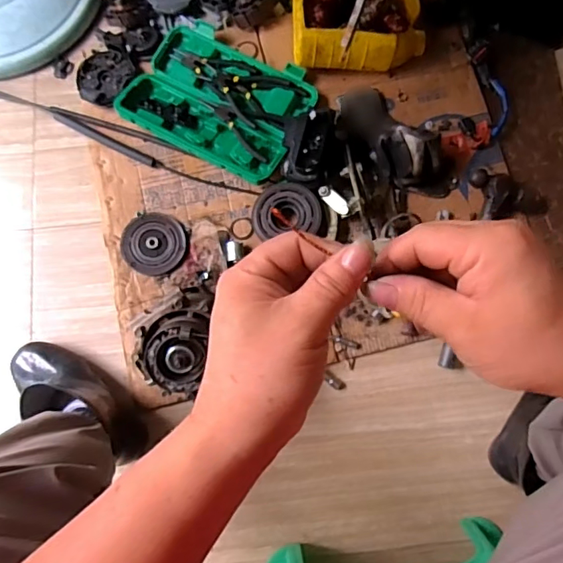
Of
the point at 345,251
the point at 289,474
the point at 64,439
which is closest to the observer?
the point at 345,251

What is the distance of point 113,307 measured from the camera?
0.839 meters

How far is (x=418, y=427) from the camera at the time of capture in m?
0.781

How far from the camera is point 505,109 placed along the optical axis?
33.34 inches

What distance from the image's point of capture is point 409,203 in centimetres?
83.9

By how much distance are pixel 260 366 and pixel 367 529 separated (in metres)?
0.634

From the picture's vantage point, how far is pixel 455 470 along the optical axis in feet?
2.506

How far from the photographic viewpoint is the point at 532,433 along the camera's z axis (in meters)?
0.586

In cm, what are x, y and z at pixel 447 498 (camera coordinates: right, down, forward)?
(25.7, 33.4, 75.2)

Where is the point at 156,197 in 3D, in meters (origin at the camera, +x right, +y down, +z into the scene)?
(-0.212, -0.144, 0.869)

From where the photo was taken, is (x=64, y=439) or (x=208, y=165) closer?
(x=64, y=439)

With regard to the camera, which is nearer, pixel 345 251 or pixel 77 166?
pixel 345 251

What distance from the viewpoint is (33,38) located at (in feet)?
3.111

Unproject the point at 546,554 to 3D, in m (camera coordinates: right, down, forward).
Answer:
(0.215, 0.222, 0.390)

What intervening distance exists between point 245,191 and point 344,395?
380 mm

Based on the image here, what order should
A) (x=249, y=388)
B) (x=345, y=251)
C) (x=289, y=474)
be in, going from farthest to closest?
1. (x=289, y=474)
2. (x=345, y=251)
3. (x=249, y=388)

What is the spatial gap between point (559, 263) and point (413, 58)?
44.4cm

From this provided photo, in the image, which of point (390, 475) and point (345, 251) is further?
point (390, 475)

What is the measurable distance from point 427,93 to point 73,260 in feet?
2.230

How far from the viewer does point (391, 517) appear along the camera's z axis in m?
0.753

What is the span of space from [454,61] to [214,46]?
43.2cm

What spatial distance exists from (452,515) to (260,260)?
0.664 meters

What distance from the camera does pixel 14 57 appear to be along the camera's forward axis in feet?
3.093
